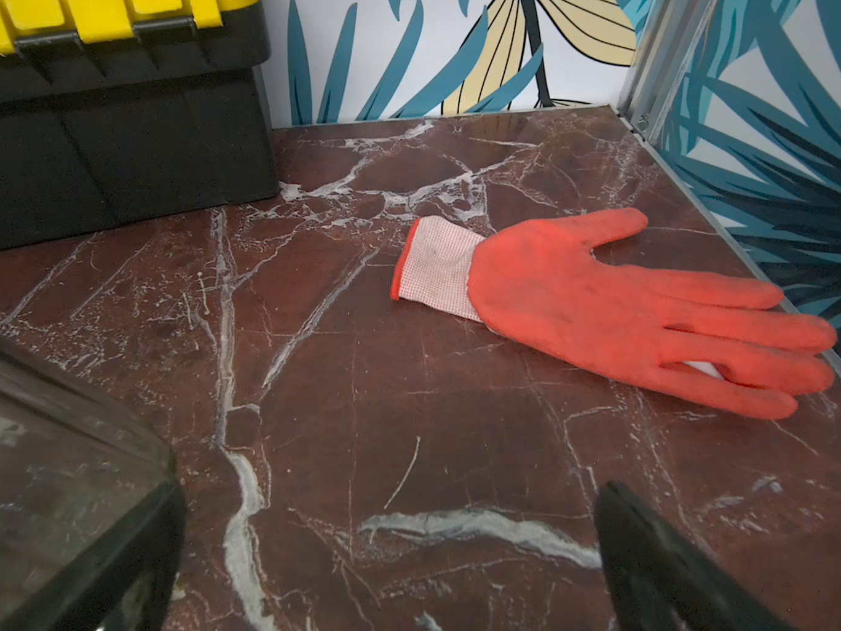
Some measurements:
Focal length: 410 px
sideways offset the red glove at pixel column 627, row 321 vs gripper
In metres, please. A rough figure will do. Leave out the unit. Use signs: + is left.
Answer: -0.13
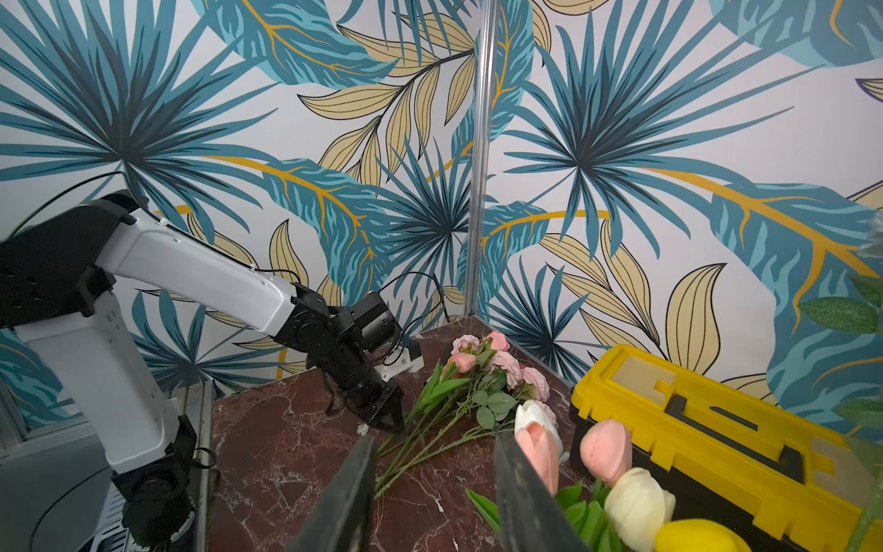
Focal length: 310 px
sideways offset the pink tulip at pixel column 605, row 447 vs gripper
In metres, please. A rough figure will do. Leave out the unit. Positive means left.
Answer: -0.13
